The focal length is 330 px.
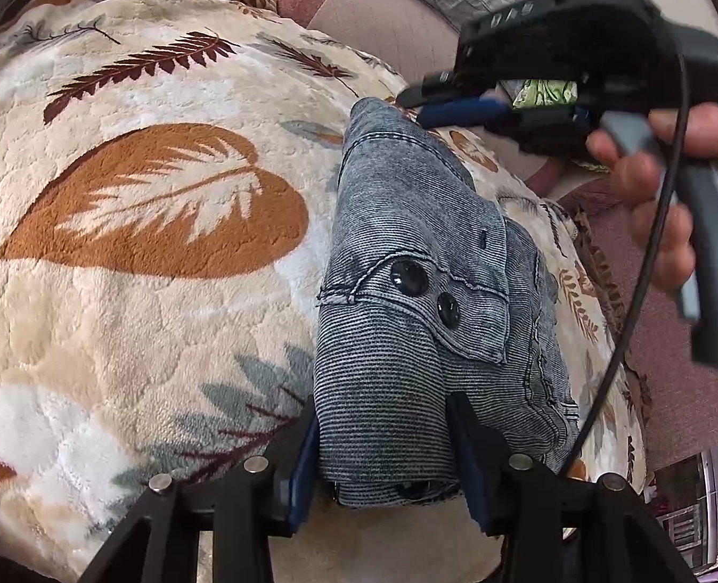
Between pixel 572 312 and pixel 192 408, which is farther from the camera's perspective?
pixel 572 312

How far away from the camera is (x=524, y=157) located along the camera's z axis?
0.667 m

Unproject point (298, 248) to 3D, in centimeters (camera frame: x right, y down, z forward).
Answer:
(-3.0, -2.2, 16.1)

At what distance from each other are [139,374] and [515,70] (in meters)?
0.200

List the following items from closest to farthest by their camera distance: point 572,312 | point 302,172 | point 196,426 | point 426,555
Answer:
point 196,426 < point 426,555 < point 302,172 < point 572,312

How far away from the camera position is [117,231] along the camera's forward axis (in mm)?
103

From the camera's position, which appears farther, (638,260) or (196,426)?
(638,260)

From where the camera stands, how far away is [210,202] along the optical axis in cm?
14.1

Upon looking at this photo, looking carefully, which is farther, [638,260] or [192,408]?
[638,260]

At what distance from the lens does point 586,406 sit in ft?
0.915

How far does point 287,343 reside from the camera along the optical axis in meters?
0.129

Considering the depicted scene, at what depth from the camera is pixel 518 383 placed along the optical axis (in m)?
0.134

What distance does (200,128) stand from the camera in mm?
163

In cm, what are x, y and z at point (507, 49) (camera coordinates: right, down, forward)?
(6.5, -11.4, 10.9)

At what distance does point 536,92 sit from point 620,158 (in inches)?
23.54

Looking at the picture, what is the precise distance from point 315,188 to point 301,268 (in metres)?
0.070

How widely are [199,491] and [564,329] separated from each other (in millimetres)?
413

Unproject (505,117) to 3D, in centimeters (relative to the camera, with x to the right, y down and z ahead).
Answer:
(8.0, -10.1, 15.4)

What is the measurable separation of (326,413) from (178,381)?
52 mm

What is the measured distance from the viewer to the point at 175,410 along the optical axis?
90 mm

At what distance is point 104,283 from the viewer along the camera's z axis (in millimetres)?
91

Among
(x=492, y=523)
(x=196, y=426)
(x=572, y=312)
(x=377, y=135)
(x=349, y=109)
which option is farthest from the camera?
(x=572, y=312)

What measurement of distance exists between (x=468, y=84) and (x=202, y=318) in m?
0.166
